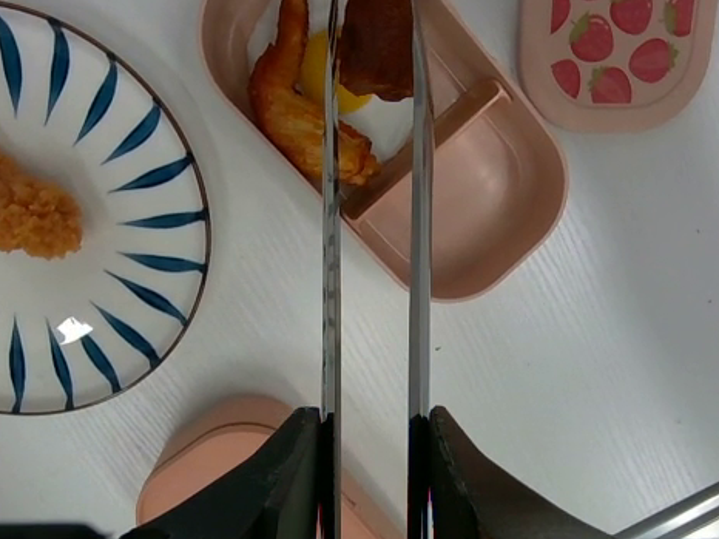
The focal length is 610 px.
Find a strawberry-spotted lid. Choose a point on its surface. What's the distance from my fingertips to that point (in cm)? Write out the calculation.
Where the fingertips would meet: pixel (371, 421), depth ≈ 14.9 cm
Strawberry-spotted lid: pixel (614, 48), depth ≈ 30.6 cm
Forward = object depth - fingertip depth = 30.6 - 14.9 = 15.7 cm
Right of the fingertips ≈ 12.6 cm
Down from the fingertips ≈ -17.0 cm
Distance = sqrt(forward^2 + right^2 + down^2) = sqrt(15.7^2 + 12.6^2 + (-17.0)^2) = 26.3 cm
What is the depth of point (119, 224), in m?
0.312
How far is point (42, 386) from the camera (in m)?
0.332
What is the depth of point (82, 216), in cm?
30.9
